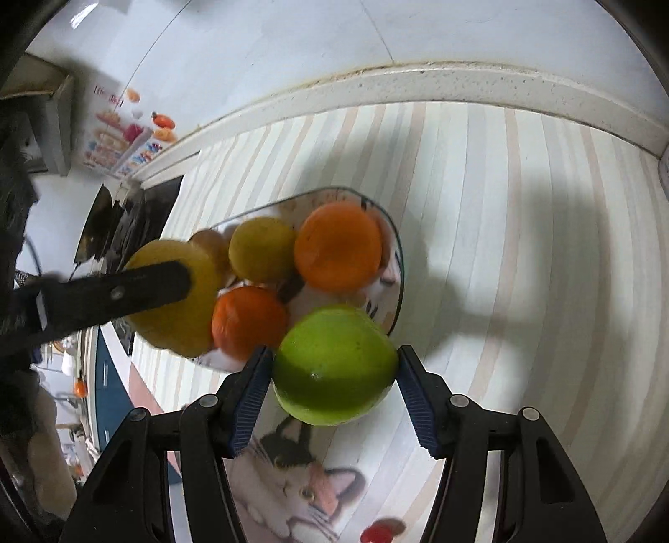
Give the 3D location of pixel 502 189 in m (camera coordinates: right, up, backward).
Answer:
(0.132, 0.074, -0.159)

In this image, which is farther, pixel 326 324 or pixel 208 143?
pixel 208 143

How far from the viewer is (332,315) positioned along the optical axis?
0.105 meters

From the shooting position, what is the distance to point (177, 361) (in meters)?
0.301

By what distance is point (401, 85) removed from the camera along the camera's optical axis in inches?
7.91

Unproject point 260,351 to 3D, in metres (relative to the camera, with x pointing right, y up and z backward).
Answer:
(-0.030, -0.028, -0.101)

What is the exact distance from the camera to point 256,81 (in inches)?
9.75

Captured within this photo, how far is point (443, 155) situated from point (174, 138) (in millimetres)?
538

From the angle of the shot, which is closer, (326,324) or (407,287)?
(326,324)

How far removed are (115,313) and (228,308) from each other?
0.349 feet

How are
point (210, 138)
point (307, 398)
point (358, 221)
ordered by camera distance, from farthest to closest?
point (210, 138), point (358, 221), point (307, 398)

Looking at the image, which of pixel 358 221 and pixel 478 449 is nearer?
pixel 478 449

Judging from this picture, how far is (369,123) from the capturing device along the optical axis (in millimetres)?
236

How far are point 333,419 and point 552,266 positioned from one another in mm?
170

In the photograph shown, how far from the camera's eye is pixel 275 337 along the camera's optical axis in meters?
0.185

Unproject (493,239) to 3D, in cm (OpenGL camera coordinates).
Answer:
(11.5, 3.2, -15.7)

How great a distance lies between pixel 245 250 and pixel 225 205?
0.583 ft

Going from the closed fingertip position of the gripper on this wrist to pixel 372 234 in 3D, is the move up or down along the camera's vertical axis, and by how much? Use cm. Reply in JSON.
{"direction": "up", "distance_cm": 6.7}

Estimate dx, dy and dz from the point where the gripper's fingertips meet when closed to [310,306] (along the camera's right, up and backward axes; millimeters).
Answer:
(-19, 18, -78)

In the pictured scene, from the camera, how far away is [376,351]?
9.6cm

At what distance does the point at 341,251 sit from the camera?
0.153 m

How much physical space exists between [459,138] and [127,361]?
673 mm

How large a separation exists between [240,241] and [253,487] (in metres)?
0.248

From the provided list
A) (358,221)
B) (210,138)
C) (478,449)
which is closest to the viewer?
(478,449)

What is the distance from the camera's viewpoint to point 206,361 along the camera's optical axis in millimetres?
230

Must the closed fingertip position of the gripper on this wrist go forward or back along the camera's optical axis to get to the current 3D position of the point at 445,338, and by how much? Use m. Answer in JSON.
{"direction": "forward", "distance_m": 0.031}

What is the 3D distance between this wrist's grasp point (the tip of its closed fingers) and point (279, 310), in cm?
7.8
